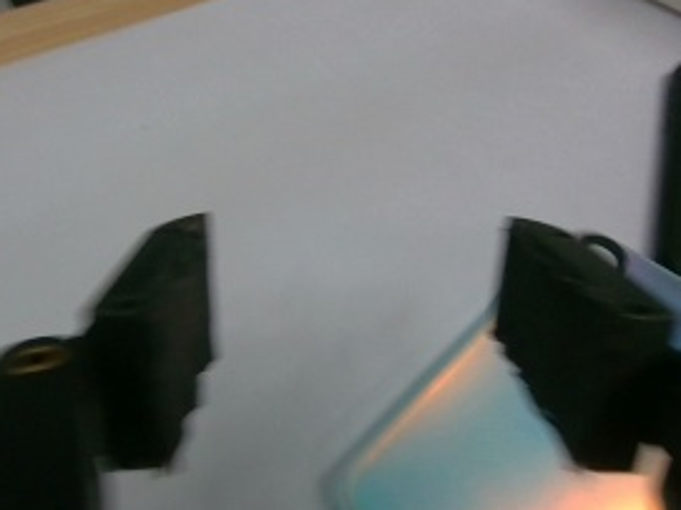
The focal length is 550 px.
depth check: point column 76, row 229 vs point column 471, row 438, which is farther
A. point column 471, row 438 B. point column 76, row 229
B. point column 76, row 229

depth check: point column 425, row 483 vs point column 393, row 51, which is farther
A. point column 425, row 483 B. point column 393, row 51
B. point column 393, row 51

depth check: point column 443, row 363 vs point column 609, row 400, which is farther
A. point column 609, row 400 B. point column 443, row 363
B. point column 443, row 363

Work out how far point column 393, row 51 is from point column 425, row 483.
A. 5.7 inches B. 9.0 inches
B. 9.0 inches

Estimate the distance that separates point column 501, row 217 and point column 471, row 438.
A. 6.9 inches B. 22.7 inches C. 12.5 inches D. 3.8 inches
D. 3.8 inches

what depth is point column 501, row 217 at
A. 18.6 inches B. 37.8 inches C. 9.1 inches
C. 9.1 inches

